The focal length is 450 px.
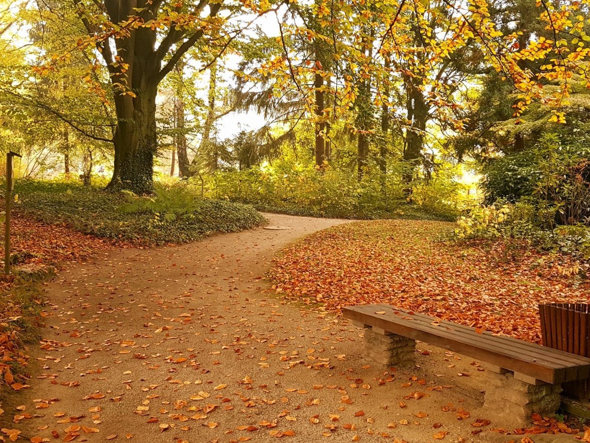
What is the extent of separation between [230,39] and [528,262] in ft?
22.2

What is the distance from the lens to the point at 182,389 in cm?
425

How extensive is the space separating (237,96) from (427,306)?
15982 millimetres

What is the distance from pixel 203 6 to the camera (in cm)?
1198

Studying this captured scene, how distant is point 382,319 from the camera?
432 cm

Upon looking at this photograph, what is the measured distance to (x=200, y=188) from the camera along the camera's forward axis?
20542 mm

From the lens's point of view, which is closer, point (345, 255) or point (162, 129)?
point (345, 255)

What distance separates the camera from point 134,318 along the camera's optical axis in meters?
6.32

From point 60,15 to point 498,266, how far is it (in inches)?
473

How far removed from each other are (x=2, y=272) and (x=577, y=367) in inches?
287

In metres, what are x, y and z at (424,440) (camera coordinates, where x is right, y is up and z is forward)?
(0.93, -1.58, 3.20)

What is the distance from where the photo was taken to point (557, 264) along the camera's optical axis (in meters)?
8.03

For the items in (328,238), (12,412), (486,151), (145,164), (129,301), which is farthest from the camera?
(486,151)

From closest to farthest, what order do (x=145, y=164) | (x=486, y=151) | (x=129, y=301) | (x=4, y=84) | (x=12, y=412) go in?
1. (x=12, y=412)
2. (x=129, y=301)
3. (x=4, y=84)
4. (x=145, y=164)
5. (x=486, y=151)

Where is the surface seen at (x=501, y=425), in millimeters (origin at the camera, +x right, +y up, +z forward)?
(1507, -1484, 3206)

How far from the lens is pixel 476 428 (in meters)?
3.27

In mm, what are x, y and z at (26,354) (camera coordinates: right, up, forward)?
(-2734, -1353, 4757)

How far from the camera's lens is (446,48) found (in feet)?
17.3

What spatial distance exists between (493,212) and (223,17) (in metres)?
7.43

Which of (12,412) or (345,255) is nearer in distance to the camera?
(12,412)

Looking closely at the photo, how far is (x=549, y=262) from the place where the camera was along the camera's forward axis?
8198 mm

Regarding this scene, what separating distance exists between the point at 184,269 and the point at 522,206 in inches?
296

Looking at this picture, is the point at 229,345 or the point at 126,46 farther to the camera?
the point at 126,46
